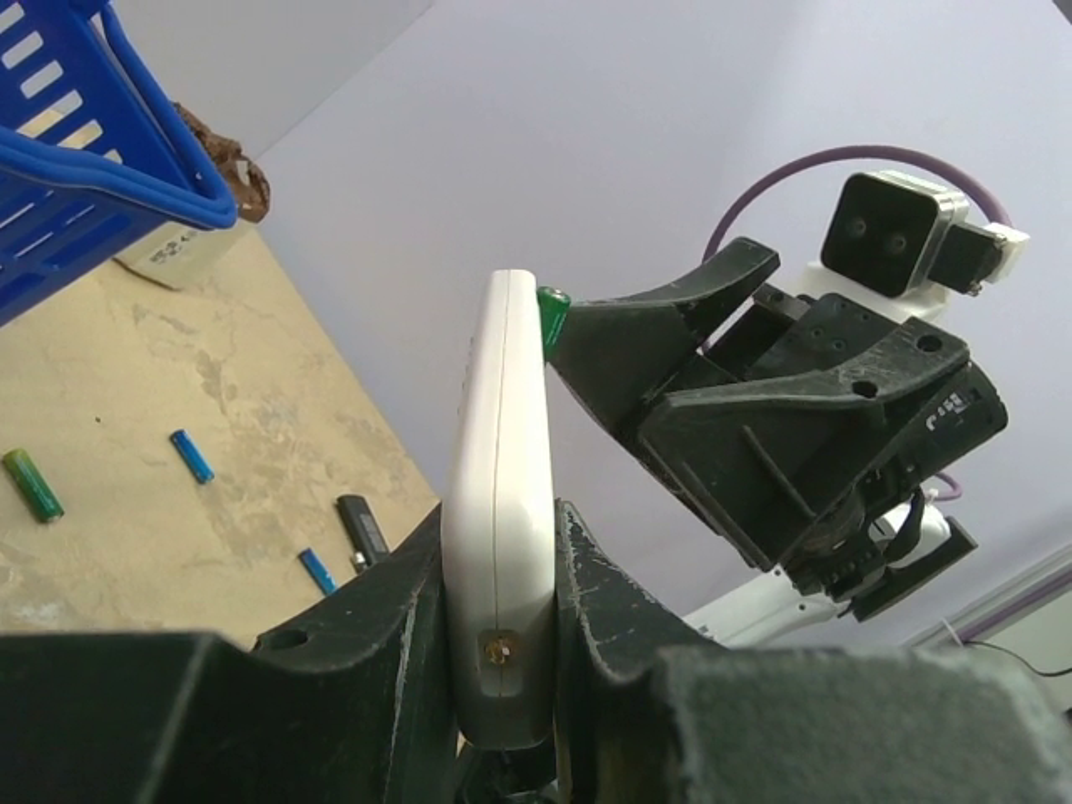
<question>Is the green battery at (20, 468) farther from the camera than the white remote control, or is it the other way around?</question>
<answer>The green battery.</answer>
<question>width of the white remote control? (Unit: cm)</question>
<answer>1.6 centimetres.</answer>
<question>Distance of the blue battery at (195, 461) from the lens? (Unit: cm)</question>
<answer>47.2 centimetres.</answer>
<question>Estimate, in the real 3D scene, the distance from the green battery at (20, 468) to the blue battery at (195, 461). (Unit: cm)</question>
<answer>12.8 centimetres.</answer>
